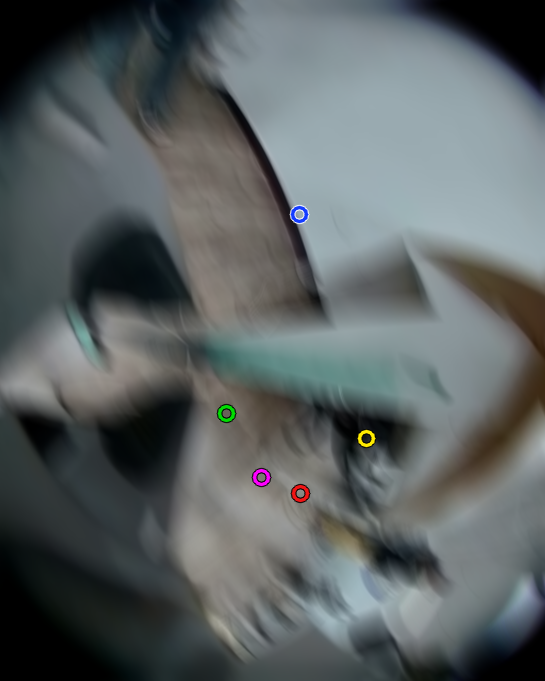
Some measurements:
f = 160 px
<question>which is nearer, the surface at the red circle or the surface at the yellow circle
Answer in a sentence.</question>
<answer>That would be the surface at the yellow circle.</answer>
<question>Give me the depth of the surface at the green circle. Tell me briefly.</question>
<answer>Estimated at 72.2 cm.</answer>
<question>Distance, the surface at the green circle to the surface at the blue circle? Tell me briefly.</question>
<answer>Somewhere around 122.0 cm.</answer>
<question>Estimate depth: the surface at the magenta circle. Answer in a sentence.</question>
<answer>It's roughly 88.9 cm from the lens.</answer>
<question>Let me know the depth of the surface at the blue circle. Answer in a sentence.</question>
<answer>I'd say 83.2 cm.</answer>
